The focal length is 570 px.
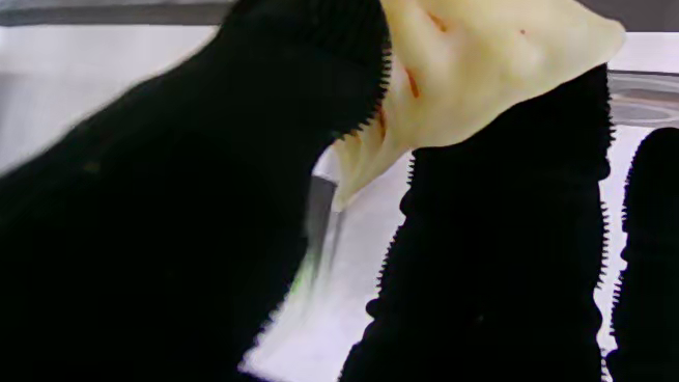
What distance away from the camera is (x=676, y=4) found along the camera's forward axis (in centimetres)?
31.2

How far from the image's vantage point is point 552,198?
11.0 centimetres

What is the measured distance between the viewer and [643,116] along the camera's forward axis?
327 millimetres

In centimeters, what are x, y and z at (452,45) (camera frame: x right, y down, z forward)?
(2.2, -2.8, 10.7)

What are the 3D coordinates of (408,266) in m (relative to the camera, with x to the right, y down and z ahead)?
(0.015, 0.015, 0.119)

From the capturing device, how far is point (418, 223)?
120 mm

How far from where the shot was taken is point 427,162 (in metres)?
0.12

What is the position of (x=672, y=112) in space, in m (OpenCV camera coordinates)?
(0.205, -0.048, 0.315)

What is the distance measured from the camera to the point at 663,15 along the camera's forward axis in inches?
12.48

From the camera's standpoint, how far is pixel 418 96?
11.0 cm

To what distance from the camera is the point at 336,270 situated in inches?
20.96

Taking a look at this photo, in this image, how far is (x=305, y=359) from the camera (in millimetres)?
561
